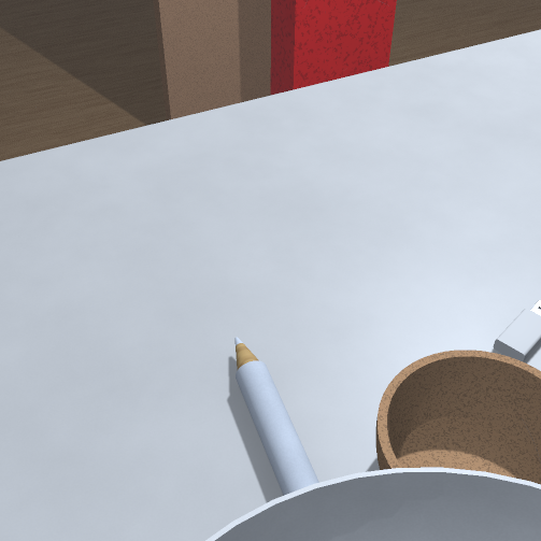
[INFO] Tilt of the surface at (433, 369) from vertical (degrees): 3
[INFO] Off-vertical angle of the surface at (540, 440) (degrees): 20
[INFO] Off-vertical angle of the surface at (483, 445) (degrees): 90
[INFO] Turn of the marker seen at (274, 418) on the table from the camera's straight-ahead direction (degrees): 20
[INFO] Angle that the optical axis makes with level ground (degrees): 42
